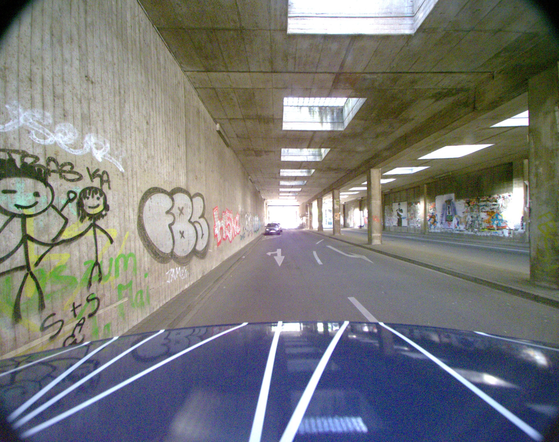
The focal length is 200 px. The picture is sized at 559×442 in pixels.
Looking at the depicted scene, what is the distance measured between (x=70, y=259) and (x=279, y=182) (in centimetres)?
1536

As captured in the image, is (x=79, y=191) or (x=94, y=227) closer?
(x=79, y=191)

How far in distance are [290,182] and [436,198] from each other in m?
12.4

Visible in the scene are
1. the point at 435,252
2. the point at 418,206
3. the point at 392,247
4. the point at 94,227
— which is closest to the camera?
the point at 94,227

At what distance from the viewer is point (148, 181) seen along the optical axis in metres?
3.25

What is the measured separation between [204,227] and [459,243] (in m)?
14.9

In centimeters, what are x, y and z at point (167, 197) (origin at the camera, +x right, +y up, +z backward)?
(-218, 51, -381)

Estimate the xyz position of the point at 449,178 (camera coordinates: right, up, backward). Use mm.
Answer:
(12973, 3420, -15073)

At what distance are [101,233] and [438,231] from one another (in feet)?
68.8

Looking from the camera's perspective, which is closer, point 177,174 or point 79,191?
point 79,191

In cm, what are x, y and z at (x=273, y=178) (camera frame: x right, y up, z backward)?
(-56, 343, -1495)

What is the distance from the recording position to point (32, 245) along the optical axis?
1.71 meters

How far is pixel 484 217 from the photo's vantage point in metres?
12.8

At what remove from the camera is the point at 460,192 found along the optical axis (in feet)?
47.2

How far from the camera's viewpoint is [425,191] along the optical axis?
57.7 ft

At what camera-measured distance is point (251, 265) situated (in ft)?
25.2

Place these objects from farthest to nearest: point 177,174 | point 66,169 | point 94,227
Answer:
point 177,174
point 94,227
point 66,169

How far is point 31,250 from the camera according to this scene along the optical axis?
170 centimetres

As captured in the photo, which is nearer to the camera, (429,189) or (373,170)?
(373,170)

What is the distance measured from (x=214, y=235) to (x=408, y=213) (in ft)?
67.9

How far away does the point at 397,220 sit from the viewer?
22151mm

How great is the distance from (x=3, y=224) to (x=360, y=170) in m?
12.7

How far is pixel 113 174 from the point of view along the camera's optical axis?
2564mm
